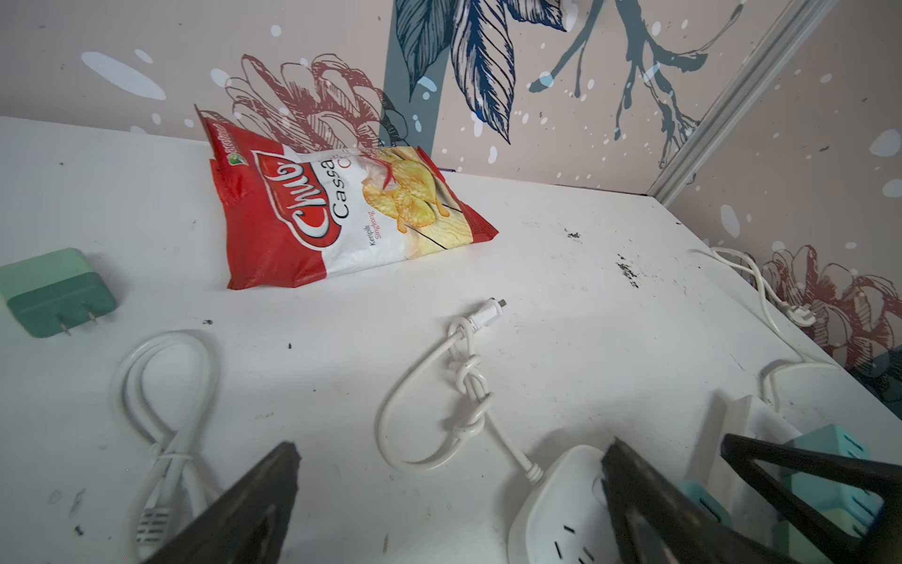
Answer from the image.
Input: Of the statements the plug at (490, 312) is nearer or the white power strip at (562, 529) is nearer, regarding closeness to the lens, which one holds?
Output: The white power strip is nearer.
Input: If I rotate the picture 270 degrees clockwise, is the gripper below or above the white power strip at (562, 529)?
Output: Below.
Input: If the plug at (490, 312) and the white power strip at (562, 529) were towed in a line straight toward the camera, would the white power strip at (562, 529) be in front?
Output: Yes.
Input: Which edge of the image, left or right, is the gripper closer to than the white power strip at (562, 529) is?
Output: Left.
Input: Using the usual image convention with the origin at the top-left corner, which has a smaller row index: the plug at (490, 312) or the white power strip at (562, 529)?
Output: The plug.
